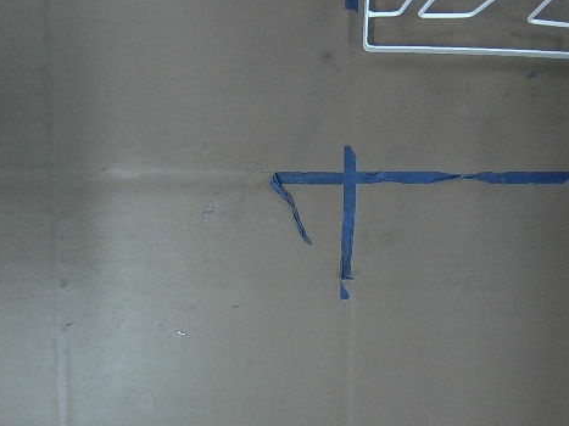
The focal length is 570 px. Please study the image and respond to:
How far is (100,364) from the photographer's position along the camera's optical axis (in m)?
0.481

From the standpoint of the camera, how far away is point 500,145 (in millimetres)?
472

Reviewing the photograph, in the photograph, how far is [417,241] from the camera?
18.72 inches

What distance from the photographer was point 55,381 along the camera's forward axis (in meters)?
0.482

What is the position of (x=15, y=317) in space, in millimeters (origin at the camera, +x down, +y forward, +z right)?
(91, 480, -235)

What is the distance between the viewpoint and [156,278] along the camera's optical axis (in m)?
0.478

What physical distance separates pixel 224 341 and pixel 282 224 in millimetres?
112

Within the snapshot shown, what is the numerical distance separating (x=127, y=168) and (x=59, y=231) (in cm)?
8.1

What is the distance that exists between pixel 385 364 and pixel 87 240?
27.5 centimetres

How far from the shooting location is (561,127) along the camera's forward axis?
1.547ft

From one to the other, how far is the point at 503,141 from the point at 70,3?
373 millimetres

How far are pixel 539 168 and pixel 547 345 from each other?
146 mm

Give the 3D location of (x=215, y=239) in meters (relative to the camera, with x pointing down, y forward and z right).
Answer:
(0.022, 0.476, -0.059)

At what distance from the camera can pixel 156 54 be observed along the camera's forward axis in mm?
470

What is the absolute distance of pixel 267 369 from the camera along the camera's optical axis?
481mm

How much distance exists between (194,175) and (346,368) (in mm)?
208

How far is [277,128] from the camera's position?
0.472m

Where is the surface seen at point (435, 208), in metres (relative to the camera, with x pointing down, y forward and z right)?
(-0.003, 0.474, 0.124)
